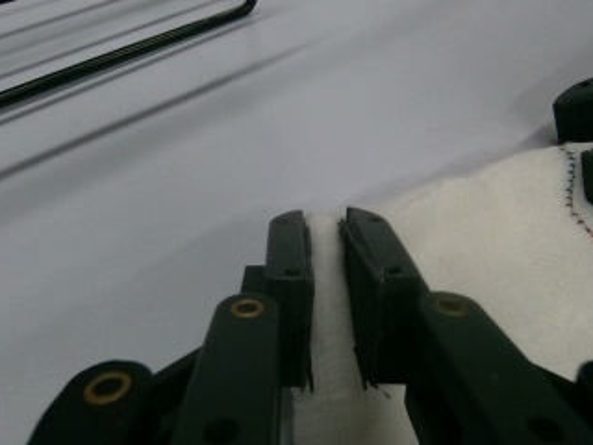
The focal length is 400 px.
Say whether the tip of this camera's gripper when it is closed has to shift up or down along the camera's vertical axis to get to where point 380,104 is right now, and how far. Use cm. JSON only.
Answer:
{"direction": "up", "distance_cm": 5.2}

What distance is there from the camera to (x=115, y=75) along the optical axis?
0.459ft

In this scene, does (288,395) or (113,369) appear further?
(288,395)

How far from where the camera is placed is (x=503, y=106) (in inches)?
6.43

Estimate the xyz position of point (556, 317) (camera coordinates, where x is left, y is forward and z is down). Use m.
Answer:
(-0.060, 0.094, 0.022)

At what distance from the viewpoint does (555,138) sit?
0.16m

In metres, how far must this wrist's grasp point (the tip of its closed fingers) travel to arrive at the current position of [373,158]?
0.04

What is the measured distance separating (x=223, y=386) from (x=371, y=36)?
163 mm

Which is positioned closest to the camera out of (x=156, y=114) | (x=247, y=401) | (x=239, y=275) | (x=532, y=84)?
(x=247, y=401)

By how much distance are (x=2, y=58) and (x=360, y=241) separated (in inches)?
5.48

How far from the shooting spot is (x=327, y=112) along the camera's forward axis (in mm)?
147

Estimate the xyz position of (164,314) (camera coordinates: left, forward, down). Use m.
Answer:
(0.035, 0.105, 0.024)

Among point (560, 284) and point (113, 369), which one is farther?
point (560, 284)

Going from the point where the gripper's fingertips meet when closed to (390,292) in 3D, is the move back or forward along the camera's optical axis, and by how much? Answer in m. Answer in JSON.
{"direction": "back", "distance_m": 0.043}

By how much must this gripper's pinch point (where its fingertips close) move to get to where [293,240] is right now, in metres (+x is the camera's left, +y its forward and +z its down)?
(0.007, -0.026, -0.004)

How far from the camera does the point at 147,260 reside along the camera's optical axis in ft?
0.36

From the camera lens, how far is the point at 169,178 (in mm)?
124

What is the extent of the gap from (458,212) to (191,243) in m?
0.07

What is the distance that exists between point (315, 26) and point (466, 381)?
0.513ft

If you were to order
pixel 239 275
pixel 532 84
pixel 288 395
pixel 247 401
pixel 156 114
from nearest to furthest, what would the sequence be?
pixel 247 401, pixel 288 395, pixel 239 275, pixel 156 114, pixel 532 84

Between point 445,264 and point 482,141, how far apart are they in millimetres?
74

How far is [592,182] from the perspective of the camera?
0.11 meters

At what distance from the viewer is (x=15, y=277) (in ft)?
0.34

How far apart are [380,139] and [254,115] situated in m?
0.05

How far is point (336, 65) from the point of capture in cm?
16.0

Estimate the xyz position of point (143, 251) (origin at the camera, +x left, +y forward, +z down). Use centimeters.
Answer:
(4.3, 11.2, 0.8)

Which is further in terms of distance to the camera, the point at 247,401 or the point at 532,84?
the point at 532,84
